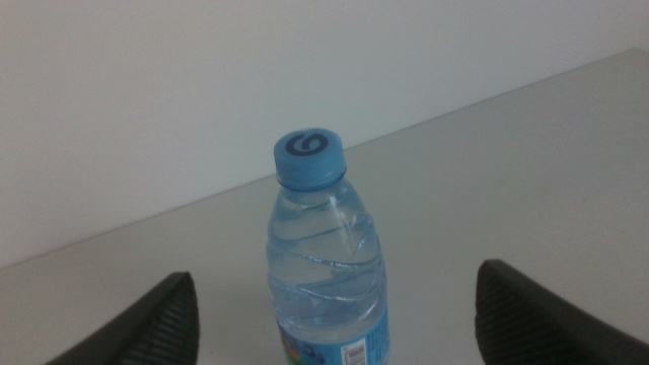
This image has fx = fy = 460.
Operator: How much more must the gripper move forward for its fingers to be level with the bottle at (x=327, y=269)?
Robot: 9.3 cm.
